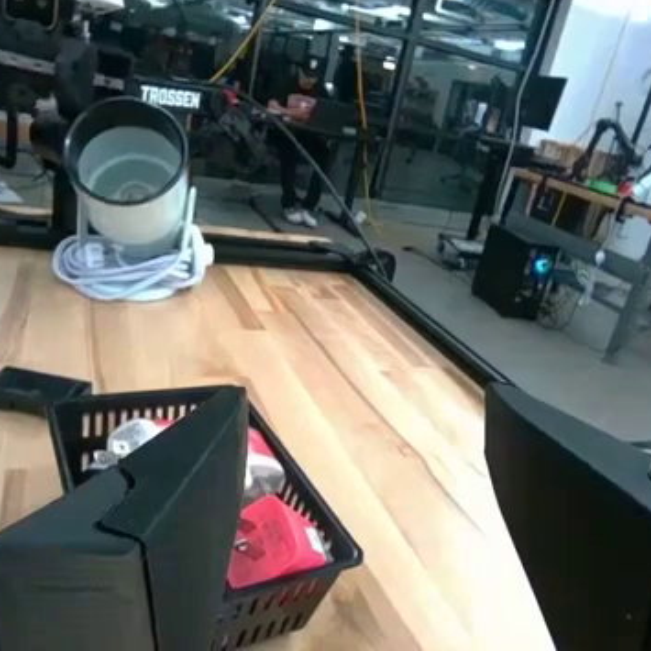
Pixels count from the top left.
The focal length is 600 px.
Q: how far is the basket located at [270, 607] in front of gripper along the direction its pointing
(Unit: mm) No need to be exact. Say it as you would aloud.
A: Ninety-seven millimetres.
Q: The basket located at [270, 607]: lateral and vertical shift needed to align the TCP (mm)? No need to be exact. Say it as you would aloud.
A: Thirty-three millimetres left and one hundred forty-seven millimetres down.
